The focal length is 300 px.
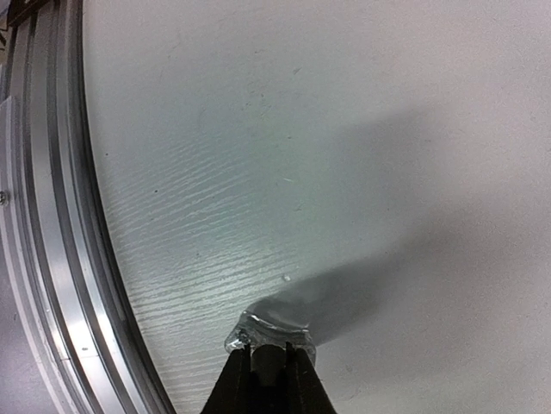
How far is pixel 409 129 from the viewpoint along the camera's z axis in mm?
142

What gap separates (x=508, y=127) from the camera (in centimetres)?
13.5

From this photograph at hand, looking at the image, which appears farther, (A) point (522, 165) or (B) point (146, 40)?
(B) point (146, 40)

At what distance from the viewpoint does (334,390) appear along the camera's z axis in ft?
0.450

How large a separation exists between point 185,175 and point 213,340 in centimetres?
8.9

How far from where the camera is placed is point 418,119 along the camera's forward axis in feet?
0.466

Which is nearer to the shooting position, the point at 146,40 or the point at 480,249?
the point at 480,249

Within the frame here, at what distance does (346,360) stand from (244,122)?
13.7cm

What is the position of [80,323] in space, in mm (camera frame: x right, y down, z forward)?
(-114, 70, 146)

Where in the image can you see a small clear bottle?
(271, 332)

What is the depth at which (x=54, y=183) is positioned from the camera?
15.5 centimetres

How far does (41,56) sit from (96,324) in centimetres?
20.7

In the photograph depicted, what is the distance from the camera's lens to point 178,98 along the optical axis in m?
0.158

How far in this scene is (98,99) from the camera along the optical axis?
165mm

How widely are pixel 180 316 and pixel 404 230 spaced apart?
0.126 meters

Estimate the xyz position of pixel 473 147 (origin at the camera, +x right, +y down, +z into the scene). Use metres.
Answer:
(0.115, -0.034, 0.137)

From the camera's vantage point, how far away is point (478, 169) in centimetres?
13.6
